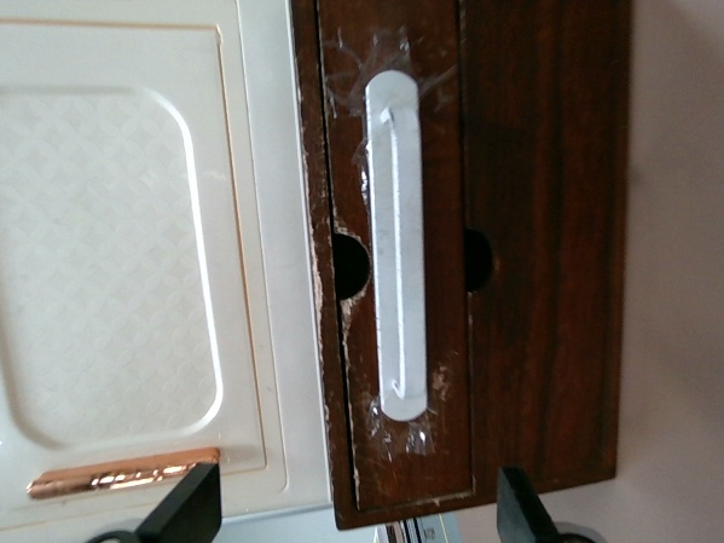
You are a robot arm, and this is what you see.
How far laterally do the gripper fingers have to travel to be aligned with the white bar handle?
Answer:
1.8 centimeters right
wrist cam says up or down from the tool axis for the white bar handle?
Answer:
up
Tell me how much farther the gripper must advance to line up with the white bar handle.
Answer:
approx. 11.9 centimeters
